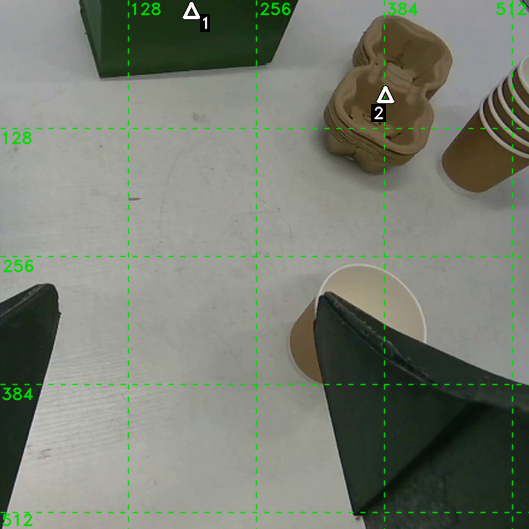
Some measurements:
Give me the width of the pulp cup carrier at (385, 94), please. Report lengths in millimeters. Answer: About 103 mm.
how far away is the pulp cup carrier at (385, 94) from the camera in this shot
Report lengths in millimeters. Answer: 522 mm, roughly.
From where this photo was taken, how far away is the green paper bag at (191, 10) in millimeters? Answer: Approximately 468 mm.
